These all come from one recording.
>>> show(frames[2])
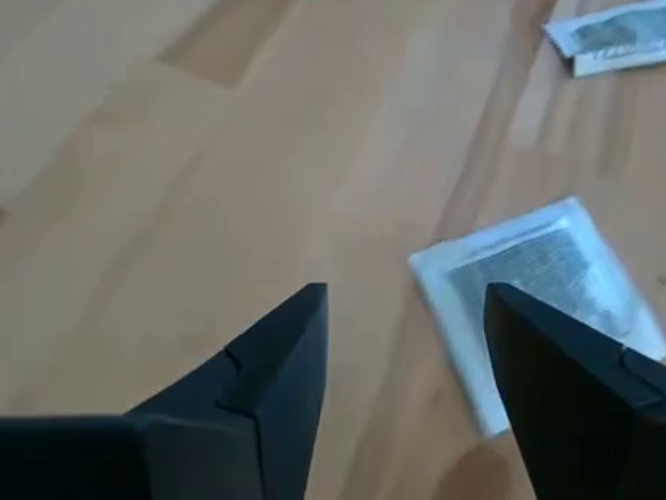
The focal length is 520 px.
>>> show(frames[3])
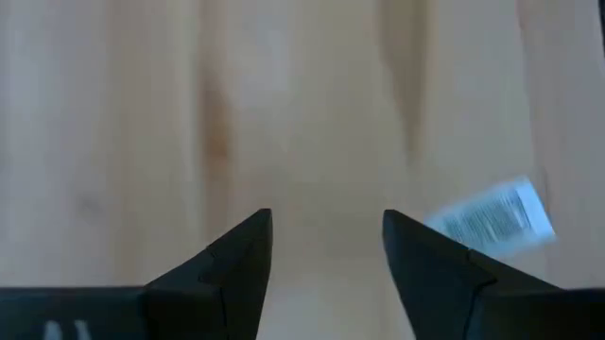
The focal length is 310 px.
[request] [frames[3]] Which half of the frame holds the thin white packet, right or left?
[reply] right
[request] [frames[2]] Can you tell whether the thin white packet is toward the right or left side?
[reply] right
